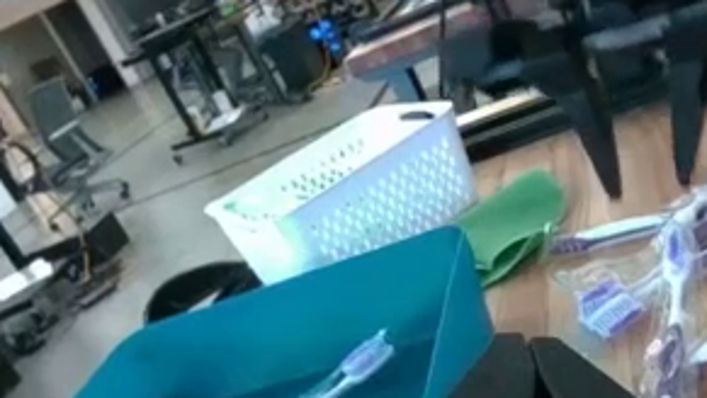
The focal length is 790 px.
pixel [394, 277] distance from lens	49 centimeters
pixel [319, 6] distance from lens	528 centimeters
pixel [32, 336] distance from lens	432 centimeters
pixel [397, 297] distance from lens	50 centimeters
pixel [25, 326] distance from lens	433 centimeters
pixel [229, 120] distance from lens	554 centimeters
